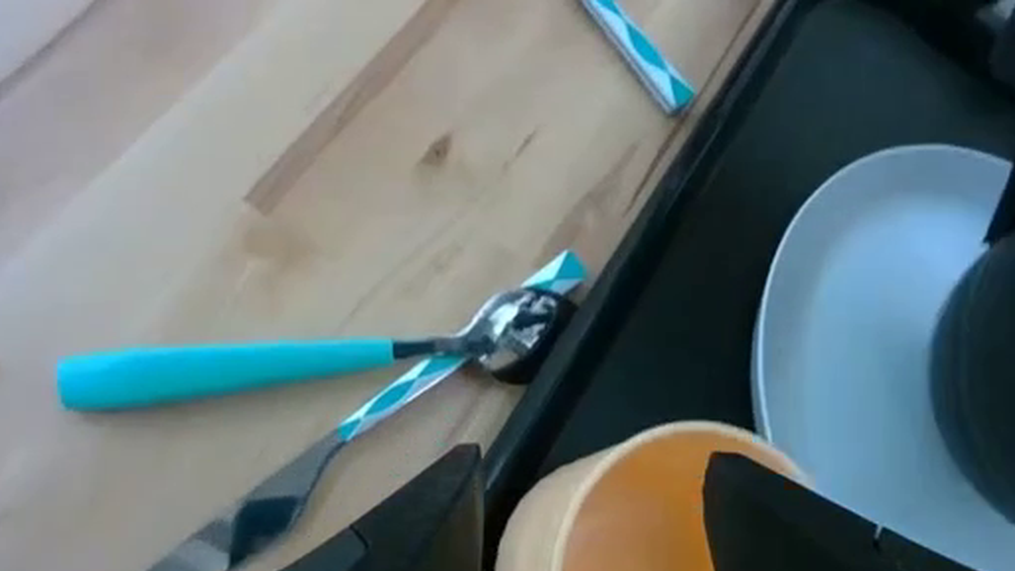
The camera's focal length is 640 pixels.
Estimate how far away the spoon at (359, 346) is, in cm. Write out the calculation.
Actual span ~ 17.7 cm
Edges: (58, 366), (559, 333)
Span in the image = sqrt((559 - 58)**2 + (366 - 333)**2) = 502 px
Distance from the camera = focal length * actual span / span in the image = 640 * 17.7 / 502 = 22.6 cm
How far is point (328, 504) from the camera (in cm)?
23.3
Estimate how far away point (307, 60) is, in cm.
27.2
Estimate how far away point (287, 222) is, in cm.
25.4
